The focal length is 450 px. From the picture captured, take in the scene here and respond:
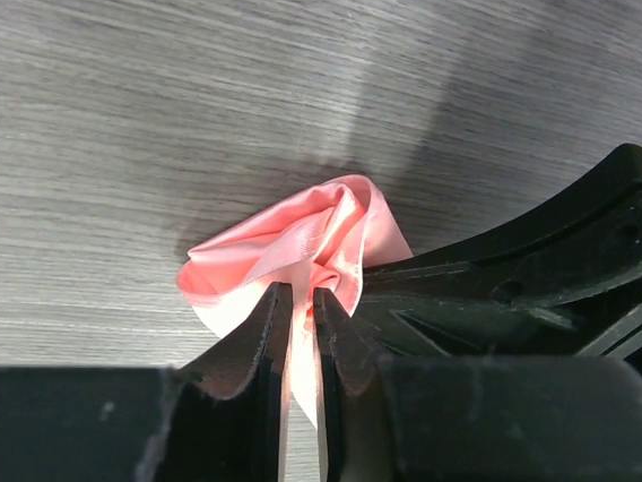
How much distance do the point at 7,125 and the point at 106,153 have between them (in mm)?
29

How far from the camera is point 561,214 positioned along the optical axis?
0.134 m

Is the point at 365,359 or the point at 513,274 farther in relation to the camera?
the point at 513,274

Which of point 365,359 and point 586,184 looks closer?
point 365,359

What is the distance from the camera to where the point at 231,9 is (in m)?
0.135

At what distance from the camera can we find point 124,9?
0.418 feet

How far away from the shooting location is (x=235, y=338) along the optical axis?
0.317 feet

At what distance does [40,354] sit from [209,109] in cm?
12.3

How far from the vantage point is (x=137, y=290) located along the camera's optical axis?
0.175 m

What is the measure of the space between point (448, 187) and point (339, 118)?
5.9 centimetres

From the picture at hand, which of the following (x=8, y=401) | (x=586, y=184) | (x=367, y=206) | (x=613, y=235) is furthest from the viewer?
(x=367, y=206)

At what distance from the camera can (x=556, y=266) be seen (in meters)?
0.122

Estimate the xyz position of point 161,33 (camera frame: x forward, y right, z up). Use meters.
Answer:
(0.133, -0.049, 0.063)

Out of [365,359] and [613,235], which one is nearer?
[365,359]

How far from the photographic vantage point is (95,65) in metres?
0.132

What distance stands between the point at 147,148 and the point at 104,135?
14 millimetres

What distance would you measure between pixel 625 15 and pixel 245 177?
15.8cm

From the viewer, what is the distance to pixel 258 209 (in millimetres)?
171

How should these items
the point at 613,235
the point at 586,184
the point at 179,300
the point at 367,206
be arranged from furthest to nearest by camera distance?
1. the point at 179,300
2. the point at 367,206
3. the point at 586,184
4. the point at 613,235

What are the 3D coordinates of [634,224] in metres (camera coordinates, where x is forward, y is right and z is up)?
(0.108, 0.076, 0.004)

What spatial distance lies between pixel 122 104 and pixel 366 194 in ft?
0.286

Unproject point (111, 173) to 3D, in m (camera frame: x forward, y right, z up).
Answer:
(0.150, -0.072, 0.023)

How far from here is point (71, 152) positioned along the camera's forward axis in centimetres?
14.3
